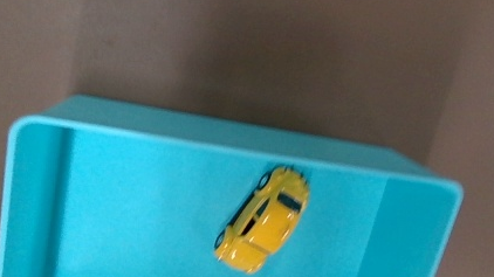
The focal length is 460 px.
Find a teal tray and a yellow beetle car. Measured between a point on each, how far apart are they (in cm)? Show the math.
Teal tray: pixel (121, 194), depth ≈ 39.1 cm
Yellow beetle car: pixel (266, 220), depth ≈ 39.4 cm
Difference across the image ≈ 12.8 cm
Depth difference = 39.4 − 39.1 = 0.3 cm
Straight-line distance = √(difference across the image² + depth difference²) = √(12.8² + 0.3²) = 12.8 cm
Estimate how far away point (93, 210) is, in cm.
38.9
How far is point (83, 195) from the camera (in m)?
0.384
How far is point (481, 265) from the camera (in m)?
0.527
